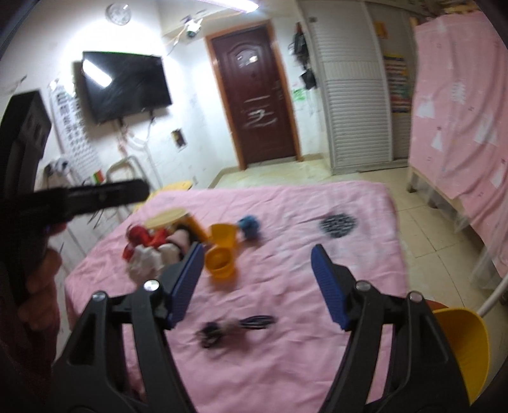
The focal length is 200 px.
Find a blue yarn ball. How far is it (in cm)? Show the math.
Location: (249, 224)
Opposite edges: (244, 217), (257, 238)
Size in the image = √((257 - 244)² + (238 - 217)²) = 25 px
Actual size ≈ 3.6 cm
Distance from the camera = focal length × actual size / size in the image = 200 × 3.6 / 25 = 28.8 cm
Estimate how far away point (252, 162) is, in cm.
281.5
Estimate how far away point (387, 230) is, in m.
0.217
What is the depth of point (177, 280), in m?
0.075
